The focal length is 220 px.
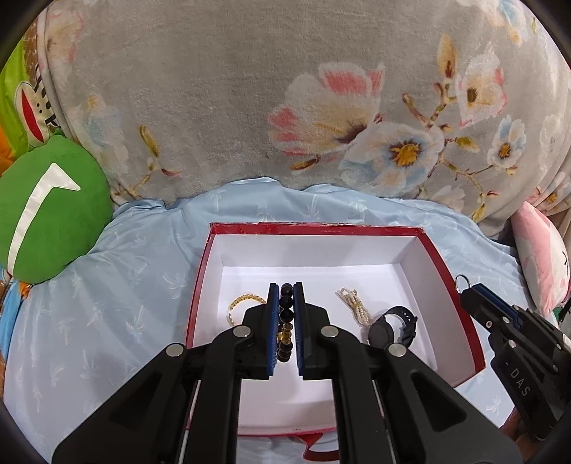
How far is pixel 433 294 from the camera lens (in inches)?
10.64

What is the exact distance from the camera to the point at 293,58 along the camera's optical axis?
0.229 metres

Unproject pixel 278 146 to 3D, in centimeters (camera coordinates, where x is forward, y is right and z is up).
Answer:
(35.7, -1.2, 14.6)

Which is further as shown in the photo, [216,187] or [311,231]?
[216,187]

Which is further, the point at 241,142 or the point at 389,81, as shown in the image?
the point at 241,142

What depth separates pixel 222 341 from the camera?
6.5 cm

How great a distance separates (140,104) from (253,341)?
383 mm

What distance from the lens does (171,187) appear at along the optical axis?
0.407 meters

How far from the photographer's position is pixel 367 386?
0.045 metres

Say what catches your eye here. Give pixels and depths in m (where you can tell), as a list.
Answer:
- green round cushion [46, 211]
- pearl chain [353, 303]
- black bead bracelet [286, 314]
- black watch [393, 323]
- pink pillow [542, 261]
- grey flowered blanket [286, 107]: 0.295 m

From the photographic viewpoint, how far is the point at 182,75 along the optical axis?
0.235m

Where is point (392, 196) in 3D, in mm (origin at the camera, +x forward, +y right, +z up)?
(454, 242, 81)

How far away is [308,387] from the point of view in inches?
8.48

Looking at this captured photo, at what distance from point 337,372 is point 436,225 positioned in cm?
48.3

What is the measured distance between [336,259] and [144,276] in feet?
1.037

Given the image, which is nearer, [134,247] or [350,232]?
[350,232]

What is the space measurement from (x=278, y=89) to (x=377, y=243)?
27.8 centimetres

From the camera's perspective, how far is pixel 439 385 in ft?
0.131
